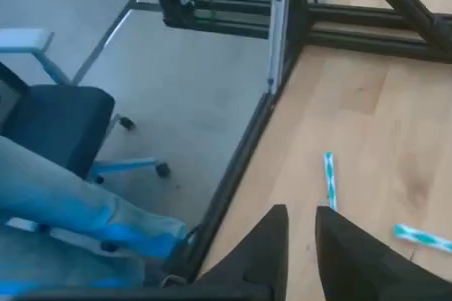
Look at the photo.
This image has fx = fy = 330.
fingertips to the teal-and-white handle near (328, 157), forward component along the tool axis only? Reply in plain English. To be level with the teal-and-white handle near (328, 157), the gripper must still advance 12.6 inches.
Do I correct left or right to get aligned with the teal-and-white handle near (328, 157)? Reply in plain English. The teal-and-white handle near (328, 157) lies to the gripper's right.
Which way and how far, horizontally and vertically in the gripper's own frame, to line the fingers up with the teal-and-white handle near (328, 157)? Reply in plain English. To center the teal-and-white handle near (328, 157) on the tool axis, the gripper moves 2.5 inches to the right and 3.1 inches down.
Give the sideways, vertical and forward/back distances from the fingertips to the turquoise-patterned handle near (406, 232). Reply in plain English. The end effector reaches the turquoise-patterned handle near (406, 232) with its fingertips after moving 5.6 inches to the right, 5.6 inches down and 9.0 inches forward.
